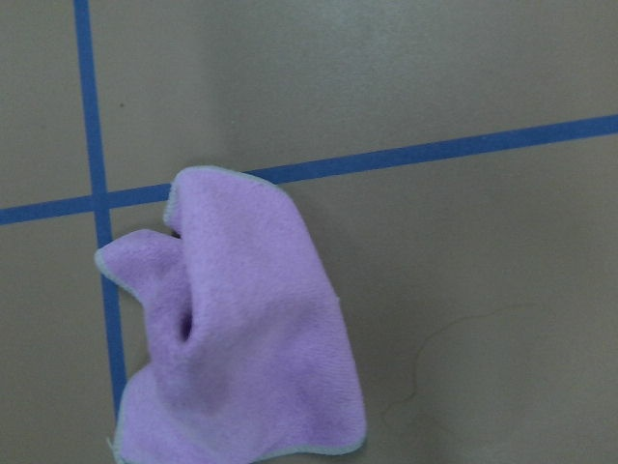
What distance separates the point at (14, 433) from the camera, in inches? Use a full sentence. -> The point at (14, 433) appears at a camera distance of 10.8 in.
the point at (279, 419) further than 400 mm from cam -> No
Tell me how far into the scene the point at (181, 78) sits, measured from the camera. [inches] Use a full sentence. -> The point at (181, 78) appears at a camera distance of 10.4 in.
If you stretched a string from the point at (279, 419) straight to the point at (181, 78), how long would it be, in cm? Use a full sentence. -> The point at (181, 78) lies at a distance from the point at (279, 419) of about 20.1 cm.
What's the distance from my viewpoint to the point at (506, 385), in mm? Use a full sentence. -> The depth of the point at (506, 385) is 237 mm.
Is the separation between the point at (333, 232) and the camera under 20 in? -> Yes
